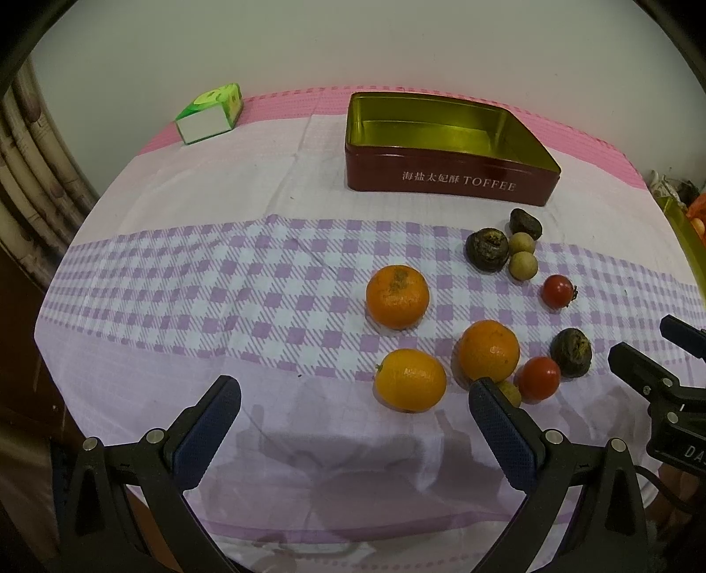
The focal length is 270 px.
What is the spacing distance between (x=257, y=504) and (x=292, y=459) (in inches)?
1.70

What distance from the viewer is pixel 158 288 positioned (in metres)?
0.213

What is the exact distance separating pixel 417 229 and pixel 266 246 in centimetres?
13.2

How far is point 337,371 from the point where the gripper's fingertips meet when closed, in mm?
45

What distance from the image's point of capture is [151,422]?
0.153 m

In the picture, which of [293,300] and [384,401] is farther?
[293,300]

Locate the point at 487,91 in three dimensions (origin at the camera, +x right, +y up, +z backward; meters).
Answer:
(0.275, 0.426, -0.389)

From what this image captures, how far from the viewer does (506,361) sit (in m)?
0.140

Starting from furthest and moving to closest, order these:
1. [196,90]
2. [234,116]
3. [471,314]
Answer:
[196,90] > [234,116] > [471,314]

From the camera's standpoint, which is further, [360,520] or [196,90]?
[196,90]

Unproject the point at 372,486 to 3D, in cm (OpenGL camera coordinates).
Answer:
(1.1, -11.4, -13.6)

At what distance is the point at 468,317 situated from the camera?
0.613 feet

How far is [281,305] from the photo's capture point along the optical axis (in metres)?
0.198

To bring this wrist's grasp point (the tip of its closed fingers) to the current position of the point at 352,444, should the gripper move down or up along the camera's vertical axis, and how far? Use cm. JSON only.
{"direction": "down", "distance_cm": 5.5}

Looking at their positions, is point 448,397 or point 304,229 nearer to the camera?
point 448,397

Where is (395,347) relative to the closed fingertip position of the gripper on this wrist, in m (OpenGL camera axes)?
(0.028, 0.001, -0.048)

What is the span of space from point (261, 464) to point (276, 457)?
12 mm

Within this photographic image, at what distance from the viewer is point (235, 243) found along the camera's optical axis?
223 mm

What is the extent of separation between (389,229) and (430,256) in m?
0.042

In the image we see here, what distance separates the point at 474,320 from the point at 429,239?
79 millimetres

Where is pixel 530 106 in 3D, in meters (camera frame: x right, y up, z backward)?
(0.382, 0.414, -0.382)

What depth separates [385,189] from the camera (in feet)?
0.819

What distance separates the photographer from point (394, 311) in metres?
0.164

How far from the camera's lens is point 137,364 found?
0.176 meters

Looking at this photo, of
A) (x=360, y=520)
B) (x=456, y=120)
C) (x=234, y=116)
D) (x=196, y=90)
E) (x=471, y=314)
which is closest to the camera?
(x=360, y=520)

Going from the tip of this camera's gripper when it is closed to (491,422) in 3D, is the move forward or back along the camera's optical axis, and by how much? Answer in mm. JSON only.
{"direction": "back", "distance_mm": 46}

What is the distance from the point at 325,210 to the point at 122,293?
0.776ft
